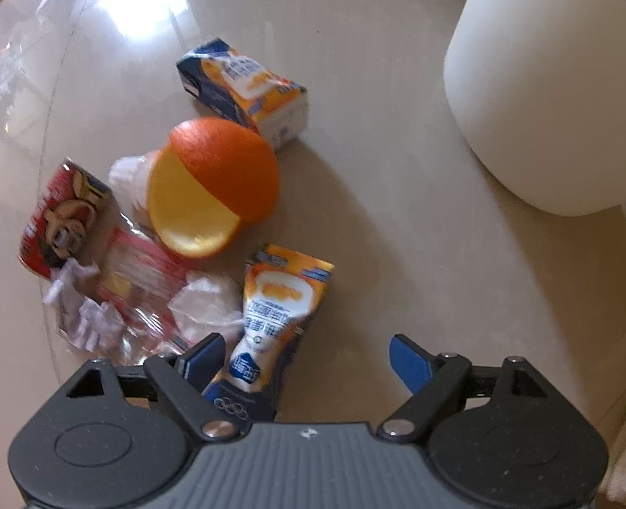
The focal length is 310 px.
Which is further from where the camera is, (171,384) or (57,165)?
(57,165)

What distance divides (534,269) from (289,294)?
220 millimetres

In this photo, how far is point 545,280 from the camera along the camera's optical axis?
0.219 meters

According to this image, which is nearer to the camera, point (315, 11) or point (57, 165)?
point (57, 165)

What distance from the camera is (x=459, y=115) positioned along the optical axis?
224 millimetres

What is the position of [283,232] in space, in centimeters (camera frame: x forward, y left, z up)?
(20.2, 2.0, 1.4)

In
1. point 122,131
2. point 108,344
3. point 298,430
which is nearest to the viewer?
point 298,430

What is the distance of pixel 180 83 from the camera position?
0.221 meters

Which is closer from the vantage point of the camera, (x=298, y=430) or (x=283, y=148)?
(x=298, y=430)

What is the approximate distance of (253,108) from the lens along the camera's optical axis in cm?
16.4

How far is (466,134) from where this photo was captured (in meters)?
0.227

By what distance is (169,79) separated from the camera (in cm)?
22.1

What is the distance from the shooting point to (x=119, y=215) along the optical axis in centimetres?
19.4

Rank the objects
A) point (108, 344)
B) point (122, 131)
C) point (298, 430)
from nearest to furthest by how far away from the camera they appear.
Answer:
point (298, 430)
point (108, 344)
point (122, 131)

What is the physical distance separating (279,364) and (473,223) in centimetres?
18.2

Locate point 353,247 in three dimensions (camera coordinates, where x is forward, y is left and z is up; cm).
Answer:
(20.6, -2.7, 0.5)

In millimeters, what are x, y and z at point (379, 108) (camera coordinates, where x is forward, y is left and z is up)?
(233, -56, 122)

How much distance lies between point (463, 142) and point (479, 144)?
2.1cm

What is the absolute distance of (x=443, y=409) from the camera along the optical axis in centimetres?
6.9

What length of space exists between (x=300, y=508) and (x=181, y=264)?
0.173m

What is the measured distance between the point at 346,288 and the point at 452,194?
0.386 ft

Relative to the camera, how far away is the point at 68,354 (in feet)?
0.577

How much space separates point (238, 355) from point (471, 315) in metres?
0.169
